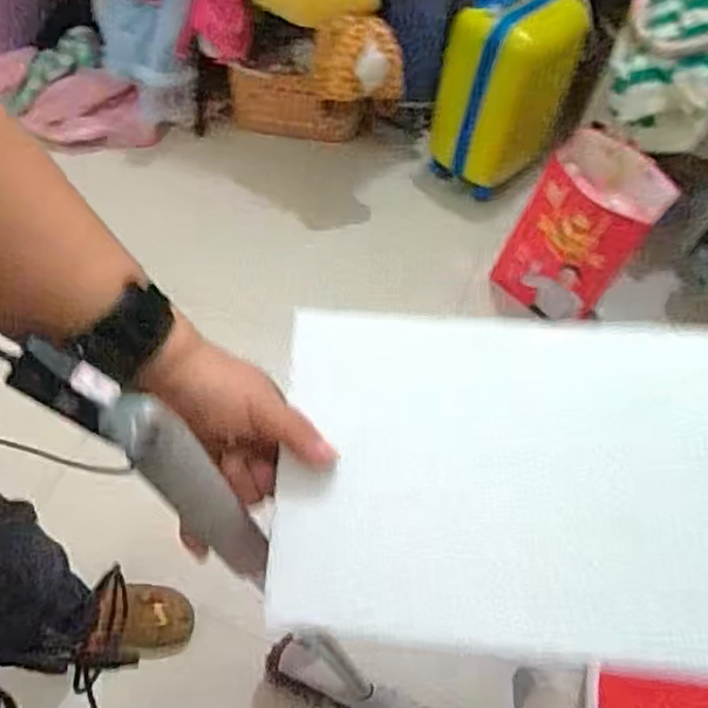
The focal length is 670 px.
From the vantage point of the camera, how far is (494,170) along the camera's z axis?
1.74 m

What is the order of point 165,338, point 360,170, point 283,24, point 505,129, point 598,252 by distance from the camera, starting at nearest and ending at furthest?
point 165,338, point 598,252, point 283,24, point 505,129, point 360,170

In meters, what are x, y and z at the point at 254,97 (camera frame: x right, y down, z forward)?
(-0.253, -0.650, 1.706)

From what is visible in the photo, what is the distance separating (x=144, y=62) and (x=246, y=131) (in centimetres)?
29.5

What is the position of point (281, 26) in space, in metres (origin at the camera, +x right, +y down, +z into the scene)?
(-0.164, -0.740, 1.525)

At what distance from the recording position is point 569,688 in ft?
2.92

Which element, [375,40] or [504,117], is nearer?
[375,40]

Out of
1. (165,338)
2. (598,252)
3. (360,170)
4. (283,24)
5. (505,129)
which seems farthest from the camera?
(360,170)

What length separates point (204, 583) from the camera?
1147mm

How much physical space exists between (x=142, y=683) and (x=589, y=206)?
1209mm

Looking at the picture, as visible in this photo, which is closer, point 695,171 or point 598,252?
point 598,252

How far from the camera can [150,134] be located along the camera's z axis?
179.4cm

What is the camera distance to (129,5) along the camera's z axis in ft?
5.21

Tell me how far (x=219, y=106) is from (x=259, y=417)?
4.998 feet

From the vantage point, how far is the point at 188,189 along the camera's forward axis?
6.023ft

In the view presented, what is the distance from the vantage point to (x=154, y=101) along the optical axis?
5.709 ft

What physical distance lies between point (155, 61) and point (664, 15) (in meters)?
1.17

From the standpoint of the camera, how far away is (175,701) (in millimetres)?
1139

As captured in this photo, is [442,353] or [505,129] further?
[505,129]

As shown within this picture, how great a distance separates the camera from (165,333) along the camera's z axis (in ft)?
1.29

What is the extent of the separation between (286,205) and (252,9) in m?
0.49

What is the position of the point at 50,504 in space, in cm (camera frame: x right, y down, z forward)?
(-44.3, 22.0, 95.1)

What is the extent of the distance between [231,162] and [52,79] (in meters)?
0.52
